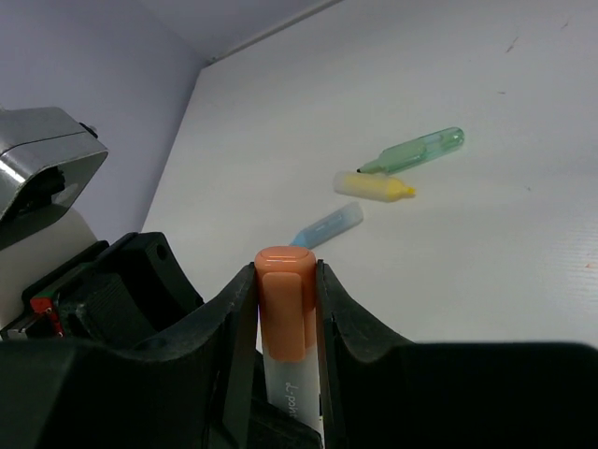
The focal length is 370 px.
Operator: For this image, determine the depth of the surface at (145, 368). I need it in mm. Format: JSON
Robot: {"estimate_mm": 42}
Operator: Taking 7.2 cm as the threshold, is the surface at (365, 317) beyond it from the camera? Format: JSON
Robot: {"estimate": true}
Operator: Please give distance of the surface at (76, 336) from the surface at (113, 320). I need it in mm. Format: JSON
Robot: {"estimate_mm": 13}
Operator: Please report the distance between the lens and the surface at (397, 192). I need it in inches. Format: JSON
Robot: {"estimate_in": 14.6}
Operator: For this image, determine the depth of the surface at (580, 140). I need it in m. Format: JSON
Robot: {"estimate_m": 0.288}
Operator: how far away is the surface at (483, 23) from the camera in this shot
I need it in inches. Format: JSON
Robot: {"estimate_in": 15.1}
